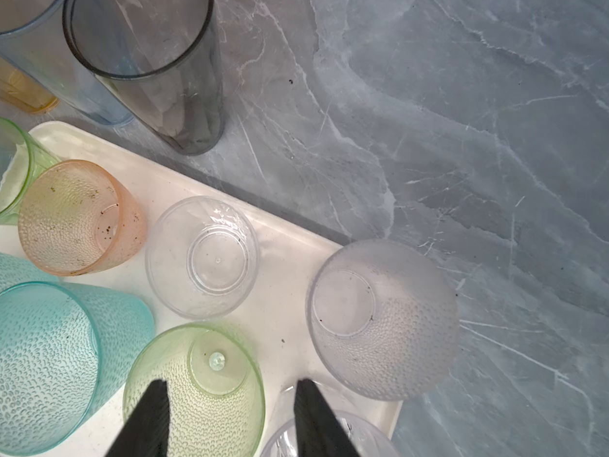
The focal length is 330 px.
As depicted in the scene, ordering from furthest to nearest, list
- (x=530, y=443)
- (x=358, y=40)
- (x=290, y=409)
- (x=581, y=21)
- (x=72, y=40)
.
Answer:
(x=581, y=21)
(x=358, y=40)
(x=530, y=443)
(x=290, y=409)
(x=72, y=40)

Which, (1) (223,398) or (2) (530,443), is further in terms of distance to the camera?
(2) (530,443)

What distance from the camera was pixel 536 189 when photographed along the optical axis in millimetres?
320

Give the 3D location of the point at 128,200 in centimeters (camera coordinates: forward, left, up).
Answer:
(20.8, 12.3, 1.8)

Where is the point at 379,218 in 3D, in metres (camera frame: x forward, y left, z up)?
(0.301, -0.060, 0.009)

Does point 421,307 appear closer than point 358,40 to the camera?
Yes

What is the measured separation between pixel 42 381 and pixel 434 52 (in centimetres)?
40.5

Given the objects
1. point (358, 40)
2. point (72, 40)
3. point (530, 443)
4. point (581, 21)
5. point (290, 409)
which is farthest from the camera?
point (581, 21)

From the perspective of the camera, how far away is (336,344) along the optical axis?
0.184 m

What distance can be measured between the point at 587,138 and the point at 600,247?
0.087 metres

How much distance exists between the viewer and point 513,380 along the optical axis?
0.296 metres

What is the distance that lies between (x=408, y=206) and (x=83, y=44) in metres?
0.266

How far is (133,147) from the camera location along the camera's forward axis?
0.283 metres

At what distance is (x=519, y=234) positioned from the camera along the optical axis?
313 millimetres

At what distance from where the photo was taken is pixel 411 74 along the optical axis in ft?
1.059

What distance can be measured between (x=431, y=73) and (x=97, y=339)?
33.4 centimetres

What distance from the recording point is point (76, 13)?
6.11 inches

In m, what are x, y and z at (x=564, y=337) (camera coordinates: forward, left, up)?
(0.305, -0.193, -0.077)

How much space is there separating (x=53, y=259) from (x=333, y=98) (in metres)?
0.264

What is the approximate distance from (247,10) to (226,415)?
32.8 centimetres

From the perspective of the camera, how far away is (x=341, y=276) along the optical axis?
188 mm

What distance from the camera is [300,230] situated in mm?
278

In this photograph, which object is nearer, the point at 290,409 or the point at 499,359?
the point at 290,409
